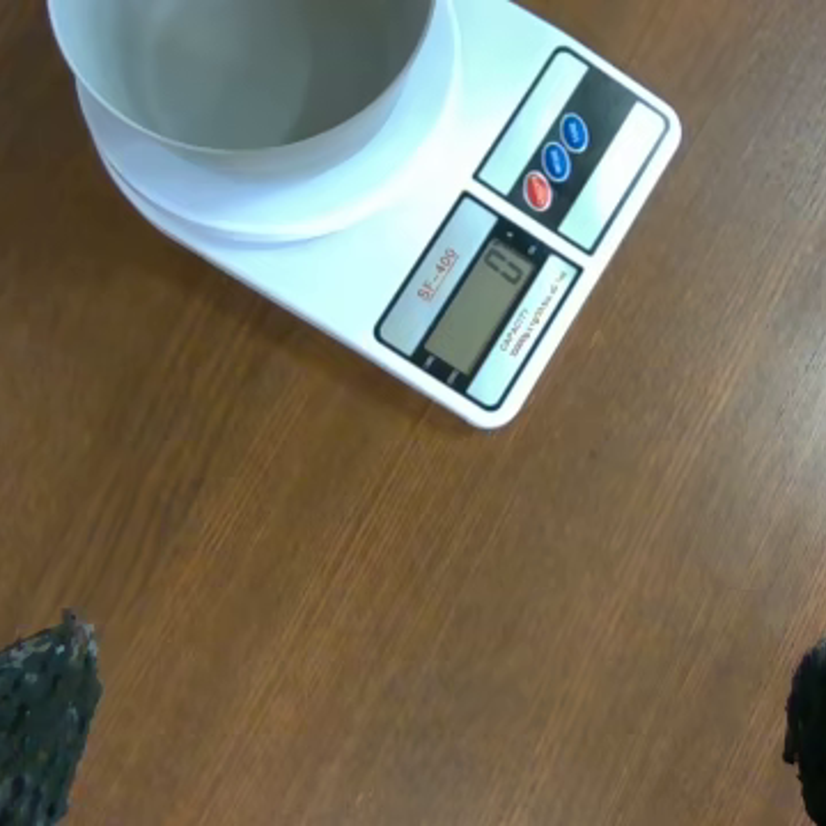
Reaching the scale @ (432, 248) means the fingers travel 0.3 in left, 0.1 in up and 8.4 in forward.
